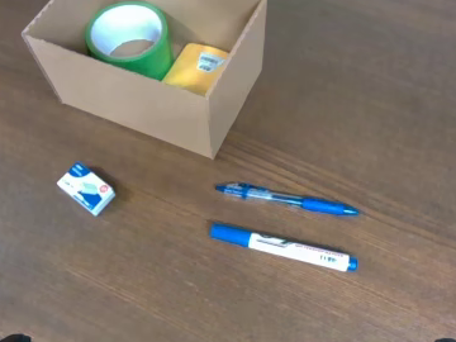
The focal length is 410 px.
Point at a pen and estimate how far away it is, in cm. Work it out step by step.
Pixel: (234, 236)
Edge pixels: (210, 230), (356, 266)
Size in pixels = sqrt((356 - 210)**2 + (266 - 230)**2) = 150 px
Real size ~ 14.0 cm
Distance = focal length * real size / size in pixels = 410 * 14.0 / 150 = 38.3 cm
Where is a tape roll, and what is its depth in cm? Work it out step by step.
Pixel: (131, 22)
Edge pixels: (91, 21), (169, 47)
Size in pixels = sqrt((169 - 91)**2 + (47 - 21)**2) = 82 px
Real size ~ 9.3 cm
Distance = focal length * real size / size in pixels = 410 * 9.3 / 82 = 46.5 cm
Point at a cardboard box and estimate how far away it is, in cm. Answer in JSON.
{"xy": [215, 8], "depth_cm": 42.7}
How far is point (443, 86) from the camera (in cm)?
47.5
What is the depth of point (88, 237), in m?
0.404
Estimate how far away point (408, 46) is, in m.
0.500
